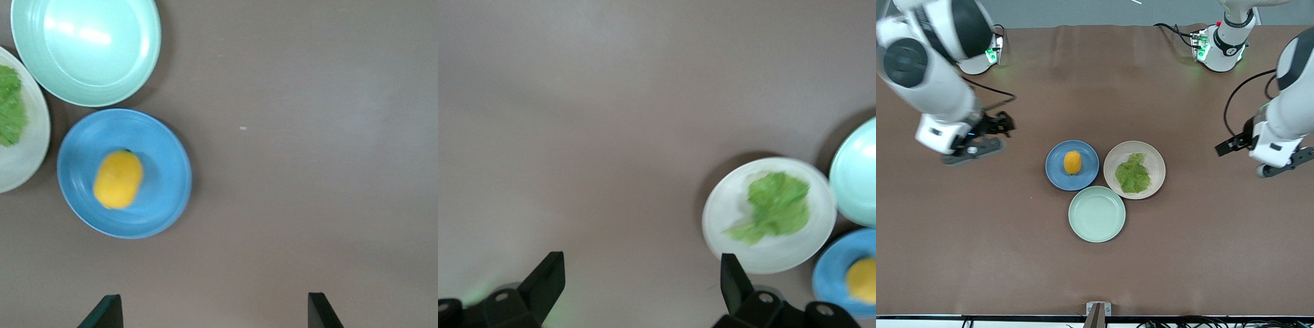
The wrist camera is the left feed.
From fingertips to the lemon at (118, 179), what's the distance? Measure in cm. 30.6 cm
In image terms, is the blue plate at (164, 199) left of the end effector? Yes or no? yes
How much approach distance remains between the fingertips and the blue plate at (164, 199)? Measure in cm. 32.6 cm
